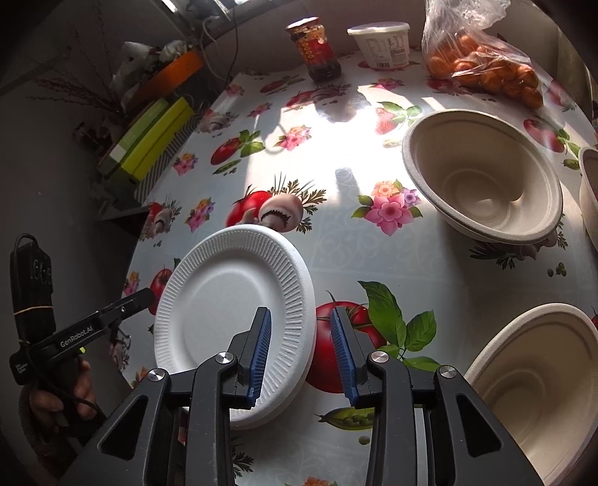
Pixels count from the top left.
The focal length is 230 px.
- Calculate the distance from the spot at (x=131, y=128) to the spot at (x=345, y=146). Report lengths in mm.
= 556
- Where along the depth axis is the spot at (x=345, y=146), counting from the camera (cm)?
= 23.7
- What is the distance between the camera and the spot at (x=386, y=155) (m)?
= 0.207
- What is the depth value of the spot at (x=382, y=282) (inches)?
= 6.2
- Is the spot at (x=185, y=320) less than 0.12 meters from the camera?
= No.
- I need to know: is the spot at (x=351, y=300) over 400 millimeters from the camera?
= No.
